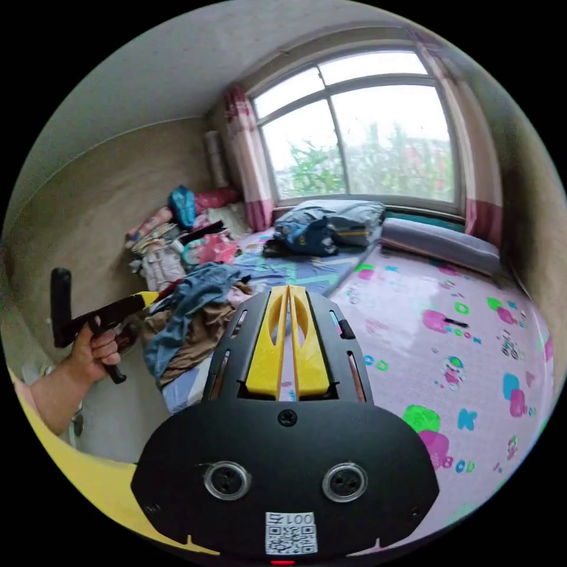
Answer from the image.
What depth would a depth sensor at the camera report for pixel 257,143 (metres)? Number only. 1.90
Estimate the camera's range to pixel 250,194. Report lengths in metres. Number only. 2.14
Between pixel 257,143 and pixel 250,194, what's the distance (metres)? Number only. 0.86
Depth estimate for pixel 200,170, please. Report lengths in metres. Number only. 2.15
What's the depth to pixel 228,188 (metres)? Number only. 2.32
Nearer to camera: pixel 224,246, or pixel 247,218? pixel 224,246
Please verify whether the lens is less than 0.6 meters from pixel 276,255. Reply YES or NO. NO.
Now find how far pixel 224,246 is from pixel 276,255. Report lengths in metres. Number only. 0.48
